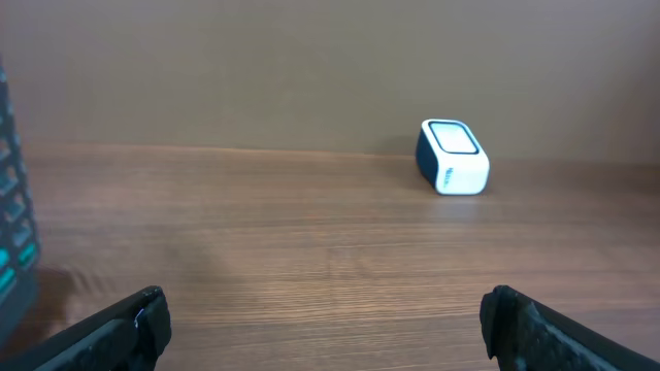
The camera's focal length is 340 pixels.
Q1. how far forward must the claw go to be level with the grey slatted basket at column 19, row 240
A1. around 5.7 inches

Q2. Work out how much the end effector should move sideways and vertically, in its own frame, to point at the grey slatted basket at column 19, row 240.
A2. 9.7 inches left, 3.2 inches down

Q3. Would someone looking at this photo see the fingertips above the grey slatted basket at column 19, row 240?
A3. no

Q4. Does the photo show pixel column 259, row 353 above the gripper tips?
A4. no

